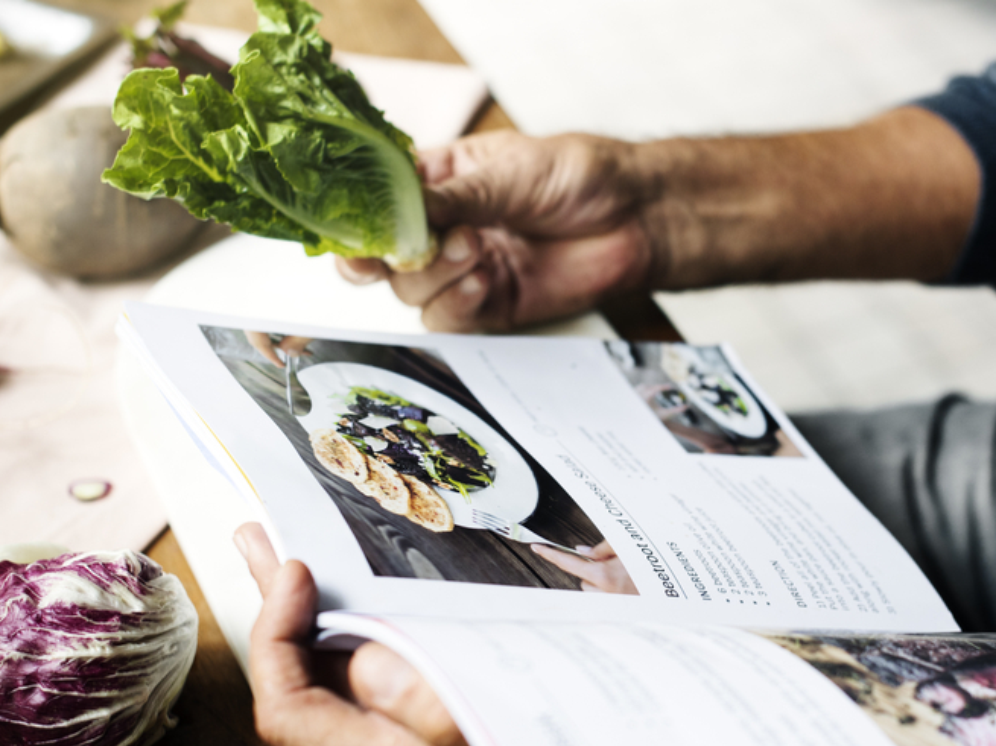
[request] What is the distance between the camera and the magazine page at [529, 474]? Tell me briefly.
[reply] The magazine page at [529, 474] sits 36.8 cm from the camera.
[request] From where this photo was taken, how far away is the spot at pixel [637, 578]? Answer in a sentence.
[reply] From the viewpoint of this photo, the spot at pixel [637, 578] is 33.8 cm away.
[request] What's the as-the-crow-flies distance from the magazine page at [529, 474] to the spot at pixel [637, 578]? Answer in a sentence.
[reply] The Euclidean distance from the magazine page at [529, 474] to the spot at pixel [637, 578] measures 5.5 cm.
